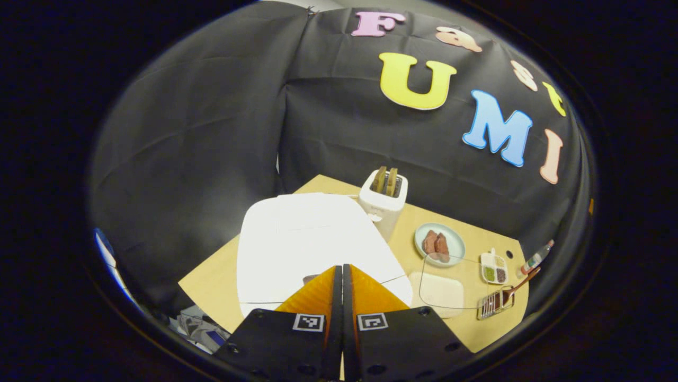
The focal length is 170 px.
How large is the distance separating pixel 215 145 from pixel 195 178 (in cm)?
19.8

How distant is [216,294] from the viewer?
0.931 ft

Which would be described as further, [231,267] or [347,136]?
[347,136]

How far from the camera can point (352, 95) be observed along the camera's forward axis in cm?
68.3

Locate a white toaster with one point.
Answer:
[384,198]

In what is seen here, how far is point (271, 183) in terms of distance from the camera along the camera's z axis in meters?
1.019

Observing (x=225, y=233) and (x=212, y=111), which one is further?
(x=225, y=233)

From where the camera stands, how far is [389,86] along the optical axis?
1.977ft

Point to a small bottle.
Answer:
[535,260]

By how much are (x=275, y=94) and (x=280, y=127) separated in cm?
23.7

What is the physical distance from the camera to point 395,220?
512 millimetres

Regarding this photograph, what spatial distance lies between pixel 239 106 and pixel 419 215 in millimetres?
1032

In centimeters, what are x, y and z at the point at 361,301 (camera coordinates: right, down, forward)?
(1.4, 7.9, 8.8)

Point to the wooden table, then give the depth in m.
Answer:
[212, 281], 0.313 m

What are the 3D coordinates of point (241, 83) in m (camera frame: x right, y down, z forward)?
(-0.460, -0.586, 0.532)

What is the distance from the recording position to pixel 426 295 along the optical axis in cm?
35.1

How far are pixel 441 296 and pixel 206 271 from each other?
2.296 ft

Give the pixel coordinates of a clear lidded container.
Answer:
(442,286)

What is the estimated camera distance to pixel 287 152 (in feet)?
3.261

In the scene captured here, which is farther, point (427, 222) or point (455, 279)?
point (427, 222)

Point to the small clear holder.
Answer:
(492, 304)

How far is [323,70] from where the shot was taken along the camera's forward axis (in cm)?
65.6

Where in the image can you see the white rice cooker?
(307,239)
